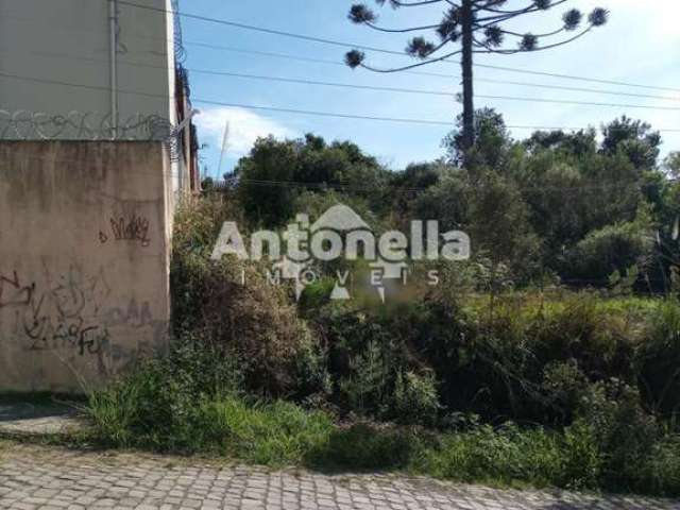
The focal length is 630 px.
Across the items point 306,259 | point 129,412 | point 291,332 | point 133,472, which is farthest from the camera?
point 306,259

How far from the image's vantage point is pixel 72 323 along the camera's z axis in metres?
6.89

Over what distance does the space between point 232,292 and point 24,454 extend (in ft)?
9.45

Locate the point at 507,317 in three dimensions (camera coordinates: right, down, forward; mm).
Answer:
(2199, 817, 8328)

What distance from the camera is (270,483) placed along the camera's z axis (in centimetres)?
495

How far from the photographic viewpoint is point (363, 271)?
9.59 meters

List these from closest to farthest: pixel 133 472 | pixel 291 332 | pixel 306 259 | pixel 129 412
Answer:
pixel 133 472
pixel 129 412
pixel 291 332
pixel 306 259

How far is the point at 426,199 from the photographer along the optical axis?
62.4 feet

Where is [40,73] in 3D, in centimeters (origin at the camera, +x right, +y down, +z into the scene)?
(-498, -302, 1055)

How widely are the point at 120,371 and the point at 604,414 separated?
16.6ft

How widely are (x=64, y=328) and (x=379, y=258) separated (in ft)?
16.2

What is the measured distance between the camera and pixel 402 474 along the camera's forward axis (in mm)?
5578

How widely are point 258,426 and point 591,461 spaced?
3.14 metres

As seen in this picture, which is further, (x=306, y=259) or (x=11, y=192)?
(x=306, y=259)

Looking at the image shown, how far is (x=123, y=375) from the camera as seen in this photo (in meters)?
6.72

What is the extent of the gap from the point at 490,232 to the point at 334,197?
12.8 ft

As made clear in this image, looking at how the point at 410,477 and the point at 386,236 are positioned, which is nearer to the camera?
the point at 410,477

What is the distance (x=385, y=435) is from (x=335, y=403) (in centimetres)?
126

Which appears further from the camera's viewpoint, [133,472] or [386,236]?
[386,236]

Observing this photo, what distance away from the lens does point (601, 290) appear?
363 inches

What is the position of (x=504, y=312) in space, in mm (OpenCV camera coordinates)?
(2169, 765, 8375)

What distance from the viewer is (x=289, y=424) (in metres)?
6.21

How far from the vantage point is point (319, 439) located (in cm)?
594
